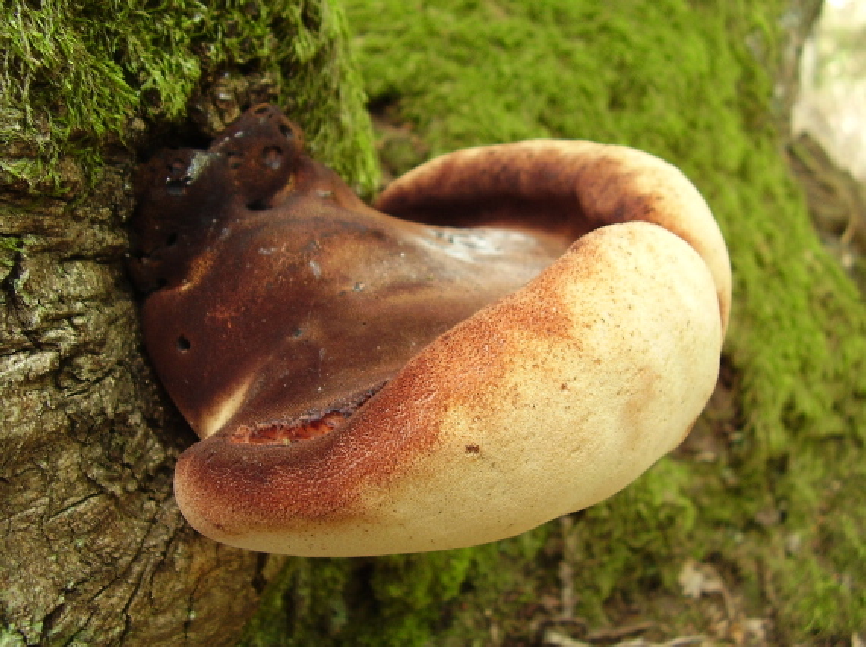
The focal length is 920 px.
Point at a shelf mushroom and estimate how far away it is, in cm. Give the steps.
Position in the image: (423, 337)
Edge pixels: (149, 347), (728, 315)
Size in pixels = sqrt((728 - 149)^2 + (347 - 315)^2) = 580 px
Actual size ≈ 15.0 cm
Distance = focal length * actual size / size in pixels = 920 * 15.0 / 580 = 23.8 cm
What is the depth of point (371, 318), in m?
0.25
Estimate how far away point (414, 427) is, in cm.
20.7
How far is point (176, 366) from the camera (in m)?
0.27
